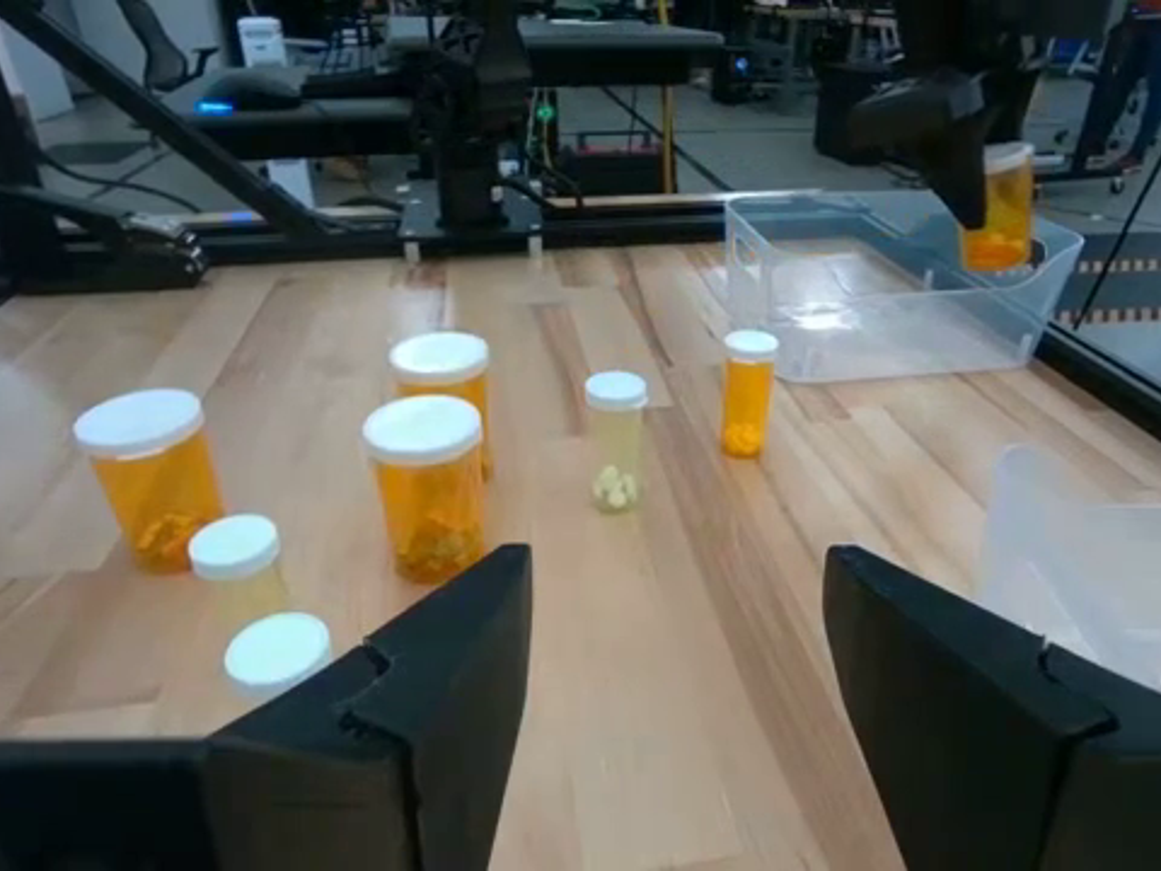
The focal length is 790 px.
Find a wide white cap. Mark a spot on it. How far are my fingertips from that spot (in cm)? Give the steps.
Where the fingertips would meet: pixel (692, 573), depth: about 10.9 cm
Wide white cap: pixel (235, 548), depth: about 25.0 cm
Forward = object depth - fingertip depth = 25.0 - 10.9 = 14.1 cm
Right of the fingertips: about -13.2 cm
Down from the fingertips: about 1.6 cm
Distance = sqrt(forward^2 + right^2 + down^2) = sqrt(14.1^2 + (-13.2)^2 + 1.6^2) = 19.4 cm
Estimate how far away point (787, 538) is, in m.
0.357
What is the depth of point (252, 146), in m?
1.004
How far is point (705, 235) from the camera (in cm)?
75.2
